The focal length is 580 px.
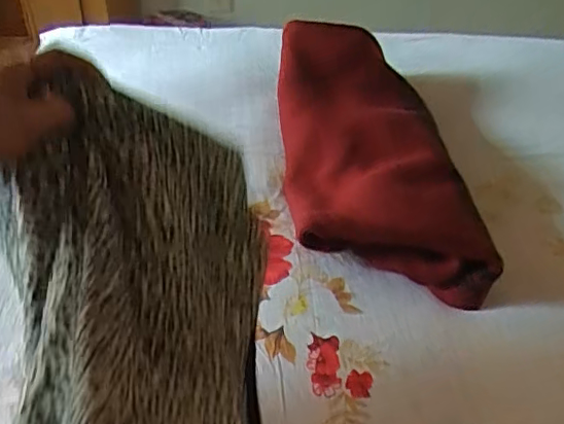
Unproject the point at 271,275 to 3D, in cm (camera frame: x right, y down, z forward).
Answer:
(-1.3, 7.4, 67.8)

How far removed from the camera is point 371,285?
676 mm

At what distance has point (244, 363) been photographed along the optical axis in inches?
17.79

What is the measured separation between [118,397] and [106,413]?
0.03 metres

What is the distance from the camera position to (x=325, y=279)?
2.243ft

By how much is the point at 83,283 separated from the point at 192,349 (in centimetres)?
9.6

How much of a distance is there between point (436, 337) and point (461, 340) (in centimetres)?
2.8

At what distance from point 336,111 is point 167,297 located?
0.52 metres

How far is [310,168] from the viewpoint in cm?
81.1

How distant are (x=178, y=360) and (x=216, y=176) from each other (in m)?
0.15

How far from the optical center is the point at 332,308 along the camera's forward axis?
2.142ft

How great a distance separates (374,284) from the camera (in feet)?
2.23

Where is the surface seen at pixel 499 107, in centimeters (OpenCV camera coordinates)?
(39.5, -19.0, 105.3)

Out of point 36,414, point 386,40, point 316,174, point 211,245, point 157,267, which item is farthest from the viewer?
point 386,40

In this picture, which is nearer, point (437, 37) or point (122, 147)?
point (122, 147)

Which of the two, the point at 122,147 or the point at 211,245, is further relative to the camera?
the point at 211,245

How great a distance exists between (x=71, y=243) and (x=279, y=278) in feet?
1.05

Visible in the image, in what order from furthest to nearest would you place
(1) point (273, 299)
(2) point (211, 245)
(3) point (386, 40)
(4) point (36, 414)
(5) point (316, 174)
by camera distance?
(3) point (386, 40), (5) point (316, 174), (1) point (273, 299), (2) point (211, 245), (4) point (36, 414)

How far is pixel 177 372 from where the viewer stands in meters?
0.41

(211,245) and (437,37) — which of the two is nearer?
(211,245)

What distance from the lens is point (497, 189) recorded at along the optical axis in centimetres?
83.5

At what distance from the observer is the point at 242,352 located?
456 mm

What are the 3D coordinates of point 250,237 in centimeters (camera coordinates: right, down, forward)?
(-2.6, 2.1, 48.6)
